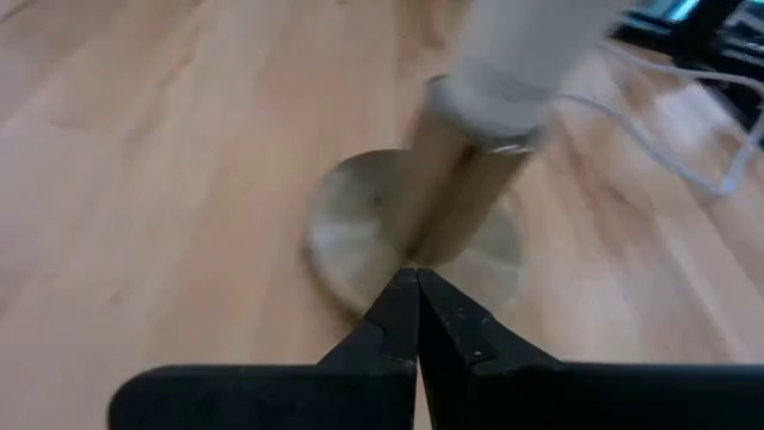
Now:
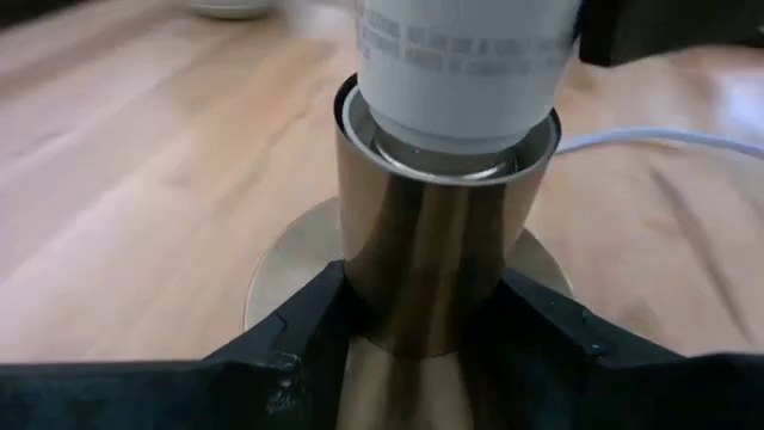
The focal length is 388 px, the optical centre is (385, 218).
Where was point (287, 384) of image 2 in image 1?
on the gripper
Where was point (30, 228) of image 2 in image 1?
out of view
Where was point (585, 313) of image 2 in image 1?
on the gripper
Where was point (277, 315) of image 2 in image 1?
on the gripper
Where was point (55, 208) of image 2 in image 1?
out of view
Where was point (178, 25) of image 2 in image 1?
out of view
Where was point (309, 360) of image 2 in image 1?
on the gripper
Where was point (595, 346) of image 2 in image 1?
on the gripper
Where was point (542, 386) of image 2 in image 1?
on the gripper
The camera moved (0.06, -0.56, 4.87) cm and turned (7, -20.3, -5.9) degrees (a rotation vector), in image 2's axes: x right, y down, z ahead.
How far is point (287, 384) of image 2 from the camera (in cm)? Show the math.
In image 1: it moves with the camera, so can't triangulate
Depth ≈ 5.5 cm
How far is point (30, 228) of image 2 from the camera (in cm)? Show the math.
In image 1: out of view, so can't triangulate
Depth ≈ 13.8 cm
